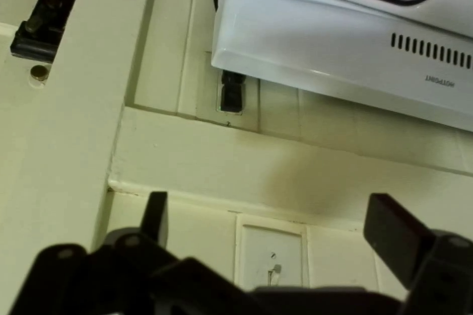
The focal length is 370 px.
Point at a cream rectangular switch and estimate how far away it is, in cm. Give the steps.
Pixel: (270, 265)
Opposite edges: (239, 257), (302, 258)
Apparent span = sqrt((302 - 239)^2 + (258 - 257)^2) = 63 px
Physical span: about 7.2 cm
Depth = focal length * physical span / apparent span = 370 * 7.2 / 63 = 42.3 cm
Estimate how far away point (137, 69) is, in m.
0.471
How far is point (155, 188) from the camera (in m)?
0.387
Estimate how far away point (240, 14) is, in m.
0.442
